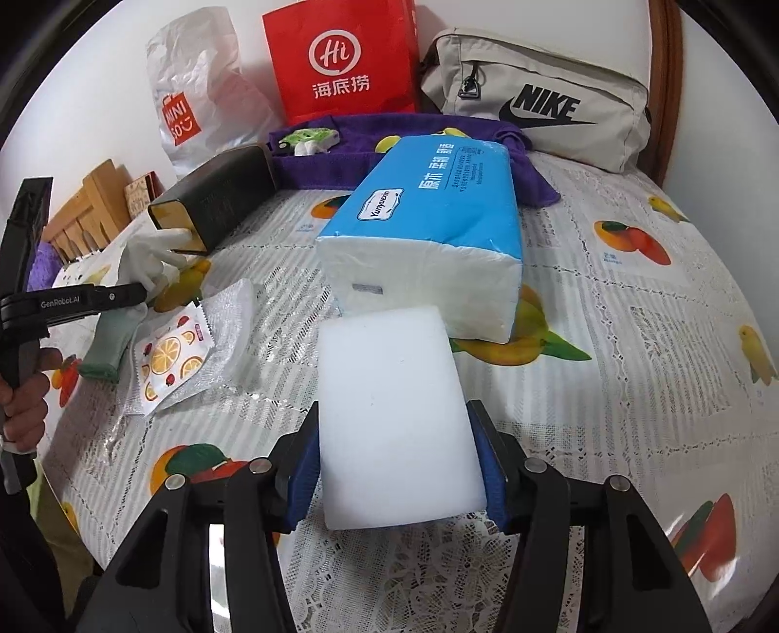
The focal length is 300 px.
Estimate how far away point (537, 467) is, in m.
0.072
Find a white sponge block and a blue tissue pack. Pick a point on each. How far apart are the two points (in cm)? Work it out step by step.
White sponge block: pixel (396, 438), depth ≈ 9.7 cm
Blue tissue pack: pixel (428, 232), depth ≈ 11.3 cm
Gap across the image ≈ 7.6 cm
Depth gap = 11.3 − 9.7 = 1.6 cm
Distance = √(gap across the image² + depth gap²) = √(7.6² + 1.6²) = 7.8 cm
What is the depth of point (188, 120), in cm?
31.5
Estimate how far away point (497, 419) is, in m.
0.119
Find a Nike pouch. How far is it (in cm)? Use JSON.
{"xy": [580, 110], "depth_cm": 26.6}
